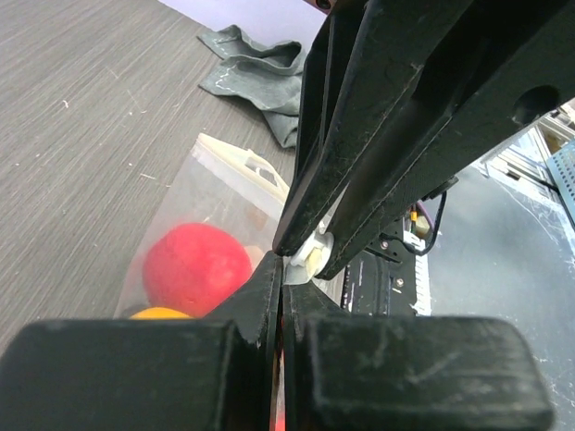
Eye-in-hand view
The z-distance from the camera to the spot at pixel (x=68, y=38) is 0.50 m.
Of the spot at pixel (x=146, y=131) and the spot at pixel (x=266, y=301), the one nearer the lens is the spot at pixel (x=266, y=301).
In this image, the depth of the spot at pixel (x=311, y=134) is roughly 0.13 m.
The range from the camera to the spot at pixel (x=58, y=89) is 0.44 m.
